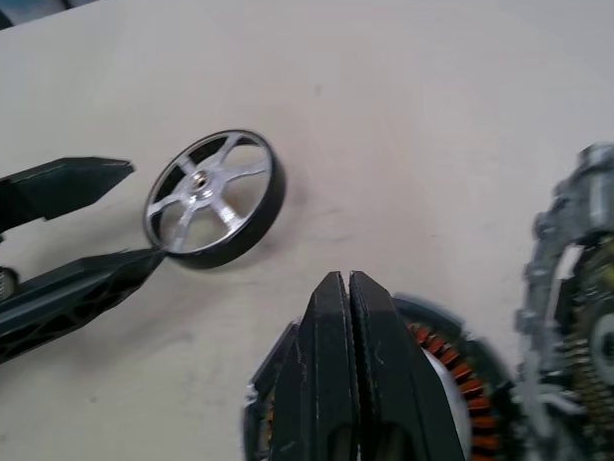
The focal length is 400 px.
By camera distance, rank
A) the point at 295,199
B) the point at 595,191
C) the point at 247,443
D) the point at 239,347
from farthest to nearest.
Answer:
the point at 295,199
the point at 239,347
the point at 247,443
the point at 595,191

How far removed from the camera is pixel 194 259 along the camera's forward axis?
191mm

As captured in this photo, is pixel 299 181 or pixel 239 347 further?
pixel 299 181

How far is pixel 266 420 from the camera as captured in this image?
0.132 m

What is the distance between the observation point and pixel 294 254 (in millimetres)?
198

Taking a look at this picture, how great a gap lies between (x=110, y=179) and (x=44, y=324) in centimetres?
8.4

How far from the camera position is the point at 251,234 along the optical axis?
0.191 m

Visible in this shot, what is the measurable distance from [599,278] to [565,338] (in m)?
0.021

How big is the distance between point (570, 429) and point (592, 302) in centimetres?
3.2

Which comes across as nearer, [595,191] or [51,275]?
[595,191]

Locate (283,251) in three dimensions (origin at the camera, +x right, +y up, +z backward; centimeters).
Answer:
(-1.2, -1.1, -20.1)

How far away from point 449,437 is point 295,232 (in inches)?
6.09

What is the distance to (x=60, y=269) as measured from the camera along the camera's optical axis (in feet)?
0.480

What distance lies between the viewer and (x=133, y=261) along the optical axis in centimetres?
15.4

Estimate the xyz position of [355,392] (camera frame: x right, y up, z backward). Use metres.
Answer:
(0.008, -0.026, -0.063)

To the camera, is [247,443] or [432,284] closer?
[247,443]

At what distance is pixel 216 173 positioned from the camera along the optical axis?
20.6 centimetres

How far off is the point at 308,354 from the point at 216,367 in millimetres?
110

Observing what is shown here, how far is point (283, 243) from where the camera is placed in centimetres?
20.4

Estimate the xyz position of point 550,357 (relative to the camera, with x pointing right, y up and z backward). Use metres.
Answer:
(0.069, -0.036, -0.110)

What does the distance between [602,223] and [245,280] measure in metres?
0.144

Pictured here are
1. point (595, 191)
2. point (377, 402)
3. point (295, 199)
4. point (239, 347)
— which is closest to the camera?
point (377, 402)

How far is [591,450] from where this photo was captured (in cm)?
9.1
